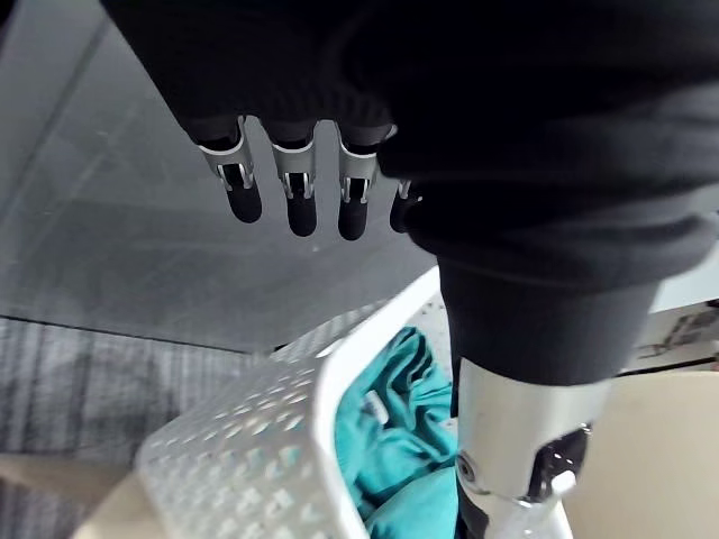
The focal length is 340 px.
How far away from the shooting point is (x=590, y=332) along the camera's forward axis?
58mm

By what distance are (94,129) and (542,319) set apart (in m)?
0.273

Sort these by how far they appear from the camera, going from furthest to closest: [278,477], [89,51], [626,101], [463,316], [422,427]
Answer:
[422,427], [89,51], [278,477], [463,316], [626,101]

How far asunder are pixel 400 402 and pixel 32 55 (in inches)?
12.70

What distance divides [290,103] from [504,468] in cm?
9.6

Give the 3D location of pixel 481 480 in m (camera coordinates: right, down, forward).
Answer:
(0.029, 0.050, 0.086)

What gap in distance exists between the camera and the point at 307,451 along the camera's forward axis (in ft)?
0.334

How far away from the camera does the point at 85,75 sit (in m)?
0.180

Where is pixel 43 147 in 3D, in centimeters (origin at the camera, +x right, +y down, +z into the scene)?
(-21.1, -8.7, 22.0)

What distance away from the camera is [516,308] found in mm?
60

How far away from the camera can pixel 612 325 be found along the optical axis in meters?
0.057

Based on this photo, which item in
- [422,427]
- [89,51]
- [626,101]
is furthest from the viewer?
[422,427]

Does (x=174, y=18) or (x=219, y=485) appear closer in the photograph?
(x=174, y=18)

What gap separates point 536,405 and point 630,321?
0.96 inches

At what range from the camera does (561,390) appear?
66 millimetres

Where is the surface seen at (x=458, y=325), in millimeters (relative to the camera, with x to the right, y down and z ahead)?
(20, 10, 73)

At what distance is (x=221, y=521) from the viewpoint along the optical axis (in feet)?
0.432

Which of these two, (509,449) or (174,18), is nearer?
(174,18)

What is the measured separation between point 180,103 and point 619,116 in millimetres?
87

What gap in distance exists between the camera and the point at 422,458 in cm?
29.5

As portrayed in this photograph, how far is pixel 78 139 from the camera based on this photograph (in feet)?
0.718

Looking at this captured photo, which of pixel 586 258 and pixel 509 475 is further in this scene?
pixel 509 475

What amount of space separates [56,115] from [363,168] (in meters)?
0.200
